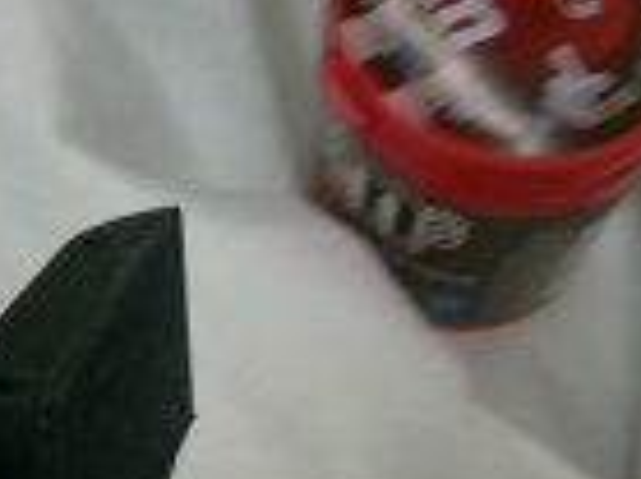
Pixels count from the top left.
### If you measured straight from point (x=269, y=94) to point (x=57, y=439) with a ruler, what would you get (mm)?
162 mm.

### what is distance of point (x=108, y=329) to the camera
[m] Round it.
0.08 m.

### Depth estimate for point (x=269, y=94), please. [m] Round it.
0.23 m.

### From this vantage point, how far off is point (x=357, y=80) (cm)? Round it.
16 cm.

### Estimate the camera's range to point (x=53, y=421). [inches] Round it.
3 in.

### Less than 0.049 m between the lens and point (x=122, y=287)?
No.

